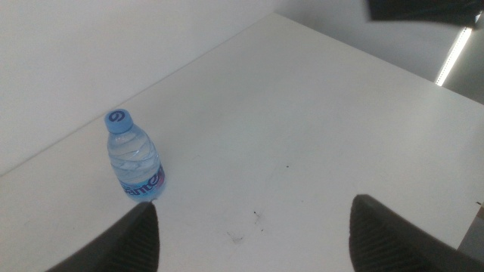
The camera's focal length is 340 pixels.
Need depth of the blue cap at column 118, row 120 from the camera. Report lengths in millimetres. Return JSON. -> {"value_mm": 424}
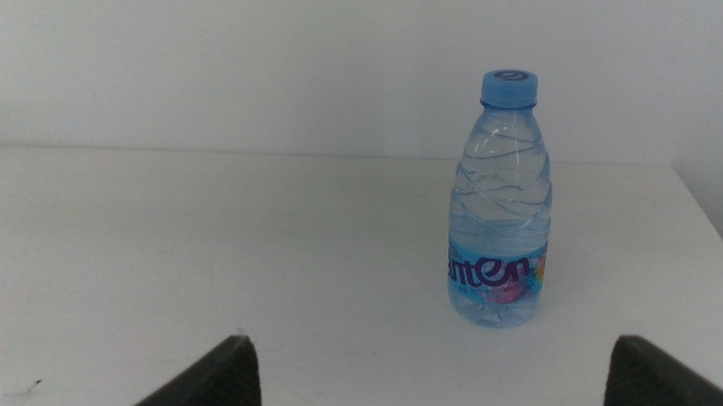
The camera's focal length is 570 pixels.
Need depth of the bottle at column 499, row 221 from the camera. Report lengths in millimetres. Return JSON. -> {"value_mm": 346}
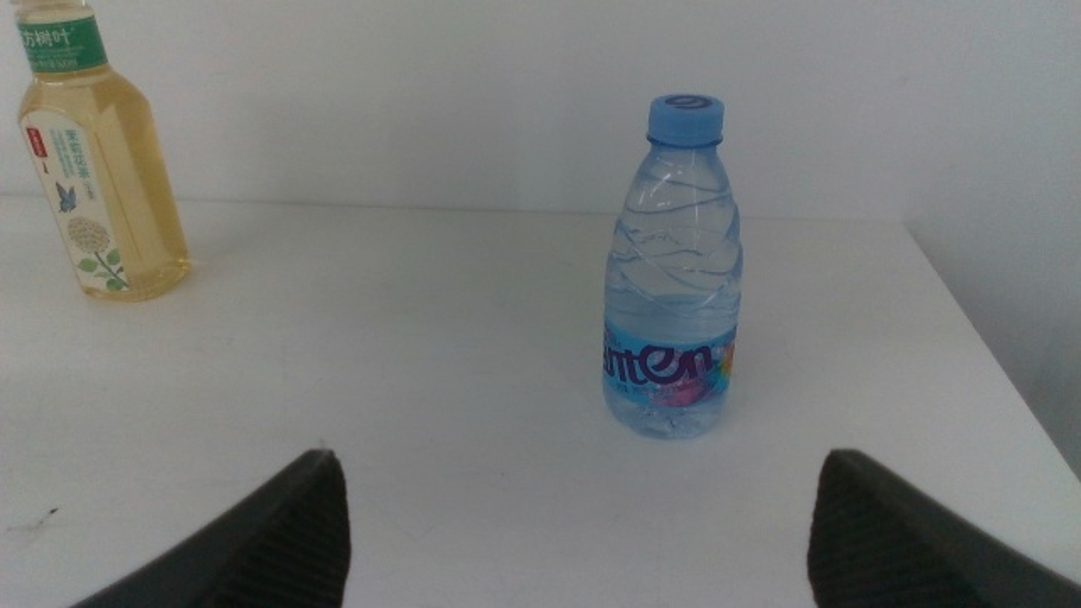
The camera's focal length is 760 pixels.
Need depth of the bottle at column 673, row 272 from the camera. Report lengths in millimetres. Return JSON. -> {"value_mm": 341}
